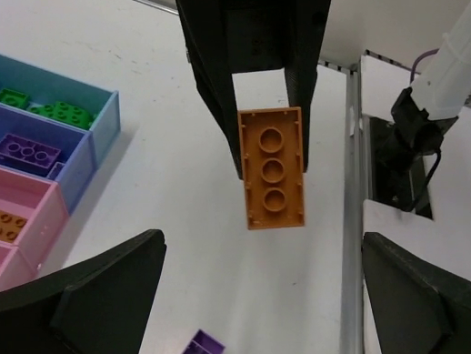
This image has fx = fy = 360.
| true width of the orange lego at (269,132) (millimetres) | 32 |
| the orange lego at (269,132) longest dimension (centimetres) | 6.3 |
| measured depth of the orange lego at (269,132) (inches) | 7.3 |
